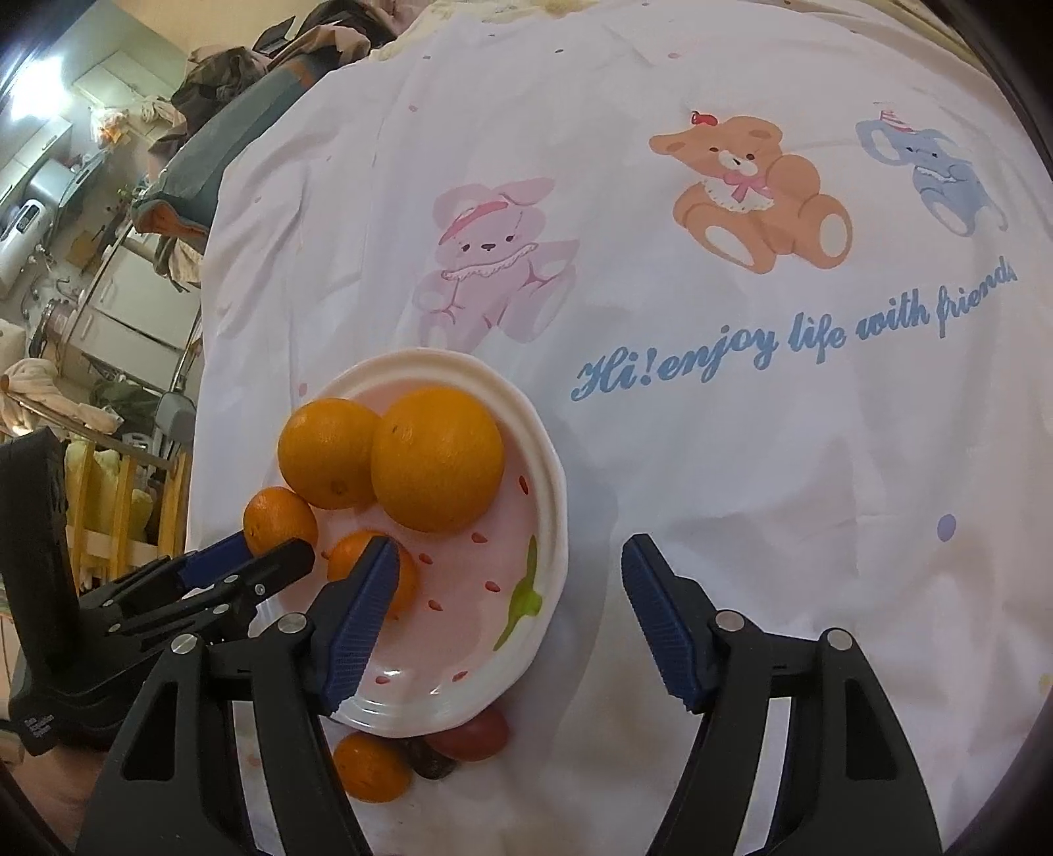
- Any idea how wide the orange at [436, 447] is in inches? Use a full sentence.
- For the orange at [436, 447], the width is 2 inches.
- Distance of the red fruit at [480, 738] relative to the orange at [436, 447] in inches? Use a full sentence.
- The estimated distance from the red fruit at [480, 738] to the orange at [436, 447] is 5 inches.
